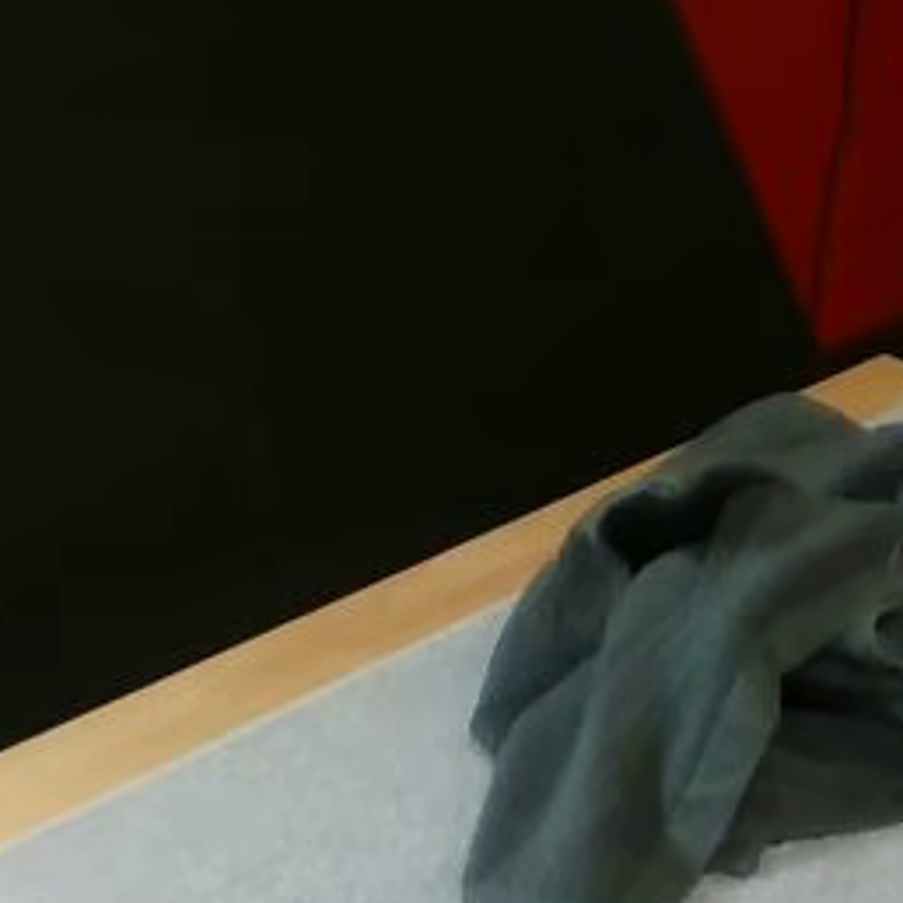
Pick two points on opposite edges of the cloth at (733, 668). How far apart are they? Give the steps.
Actual size: about 13.5 cm
Endpoints: (650, 480), (808, 835)
Apparent size = sqrt((808 - 650)^2 + (835 - 480)^2) = 389 px
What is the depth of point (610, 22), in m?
1.25
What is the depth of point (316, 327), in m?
1.20
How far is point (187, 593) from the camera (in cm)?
119.8
